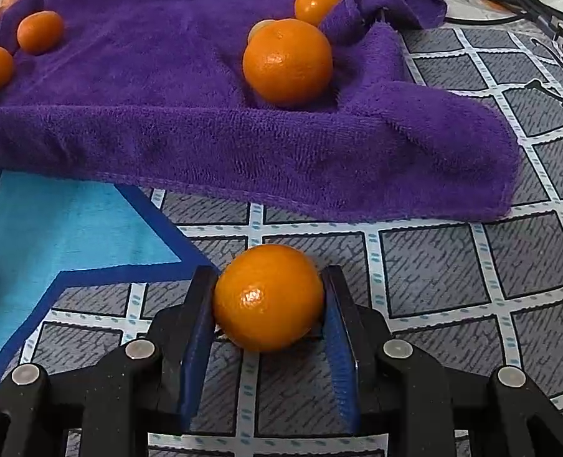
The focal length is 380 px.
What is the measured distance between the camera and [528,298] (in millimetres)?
115

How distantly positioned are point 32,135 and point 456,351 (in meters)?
0.194

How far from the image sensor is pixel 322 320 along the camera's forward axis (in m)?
0.110

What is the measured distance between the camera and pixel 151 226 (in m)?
0.148

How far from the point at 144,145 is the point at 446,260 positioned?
0.121 meters

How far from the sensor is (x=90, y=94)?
197 mm

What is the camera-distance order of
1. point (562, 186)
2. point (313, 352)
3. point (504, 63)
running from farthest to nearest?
point (504, 63)
point (562, 186)
point (313, 352)

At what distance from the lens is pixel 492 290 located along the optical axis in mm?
119

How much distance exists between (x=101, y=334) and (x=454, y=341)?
0.390ft

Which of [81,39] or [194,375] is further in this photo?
[81,39]

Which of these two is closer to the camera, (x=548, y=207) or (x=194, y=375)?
(x=194, y=375)

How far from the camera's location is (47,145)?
15.1cm

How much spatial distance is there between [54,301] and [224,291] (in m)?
0.079

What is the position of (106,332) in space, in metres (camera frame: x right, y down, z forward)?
(-0.061, 0.039, 0.123)

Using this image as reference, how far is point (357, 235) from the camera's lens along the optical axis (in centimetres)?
13.9

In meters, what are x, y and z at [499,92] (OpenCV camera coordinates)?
(0.119, -0.069, 0.174)

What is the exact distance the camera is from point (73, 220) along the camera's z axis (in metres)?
0.152

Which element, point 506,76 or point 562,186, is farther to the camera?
point 506,76

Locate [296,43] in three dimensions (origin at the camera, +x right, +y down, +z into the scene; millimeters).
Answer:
(7, -79, 152)

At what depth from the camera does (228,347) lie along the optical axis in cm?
11.8

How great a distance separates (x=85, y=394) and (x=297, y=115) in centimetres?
10.3

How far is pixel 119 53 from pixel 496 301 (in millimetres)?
254

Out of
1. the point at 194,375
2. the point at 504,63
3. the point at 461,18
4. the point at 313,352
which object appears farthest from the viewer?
the point at 461,18
